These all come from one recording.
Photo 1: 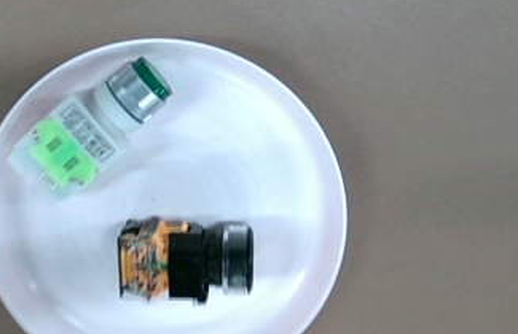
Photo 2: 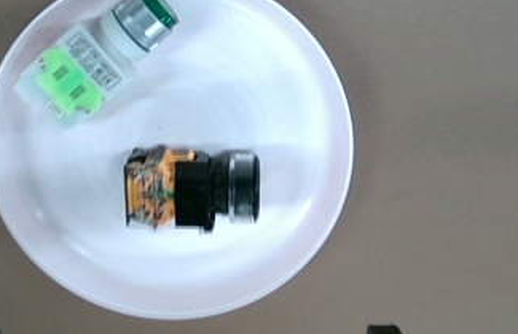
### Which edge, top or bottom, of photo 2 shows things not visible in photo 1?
bottom

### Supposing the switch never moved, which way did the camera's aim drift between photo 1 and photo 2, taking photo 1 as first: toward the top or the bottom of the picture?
the bottom

